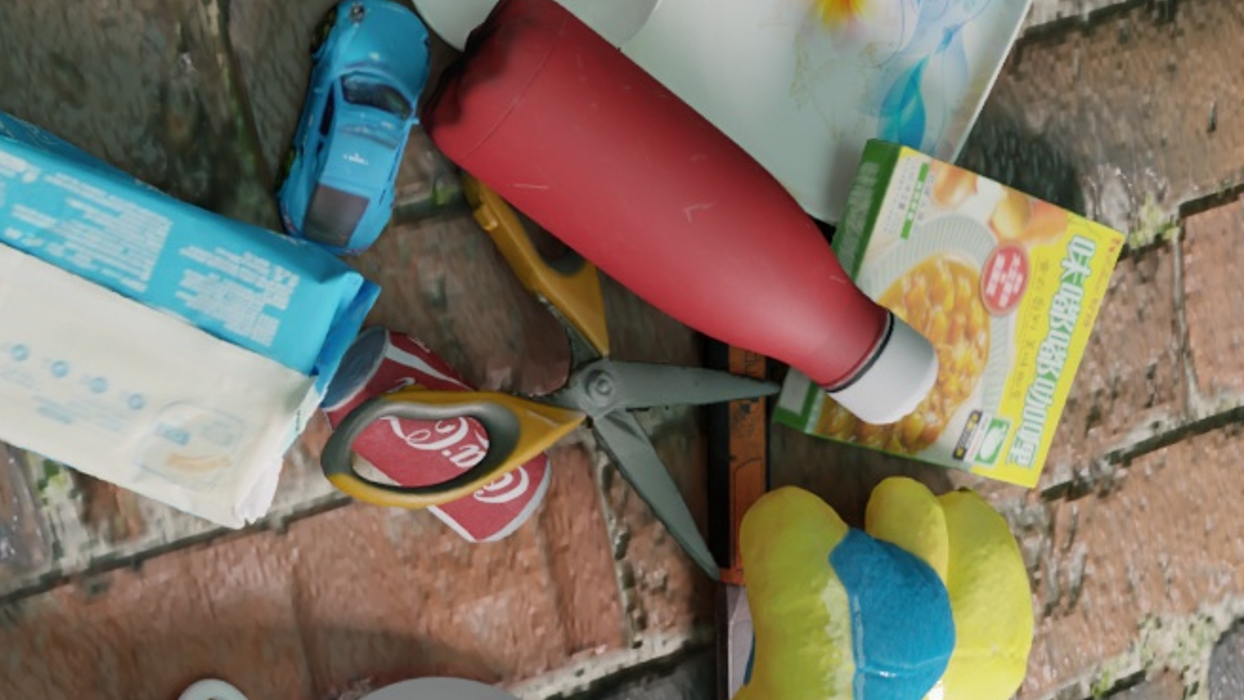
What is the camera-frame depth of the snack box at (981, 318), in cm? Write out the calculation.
Edges: (988, 178), (893, 455)
Actual size parallel to the image plane ≈ 13.6 cm
Size in pixels = √((988 − 893)² + (455 − 178)²) = 293 px
Focal length ≈ 1740 px
Depth = focal length × actual size ÷ size in pixels = 1740 × 13.6 ÷ 293 = 80.8 cm
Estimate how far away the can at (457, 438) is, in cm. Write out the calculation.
Edges: (339, 363), (526, 522)
Actual size parallel to the image plane ≈ 10.3 cm
Size in pixels = √((526 − 339)² + (522 − 363)²) = 245 px
Depth = focal length × actual size ÷ size in pixels = 1740 × 10.3 ÷ 245 = 73.2 cm
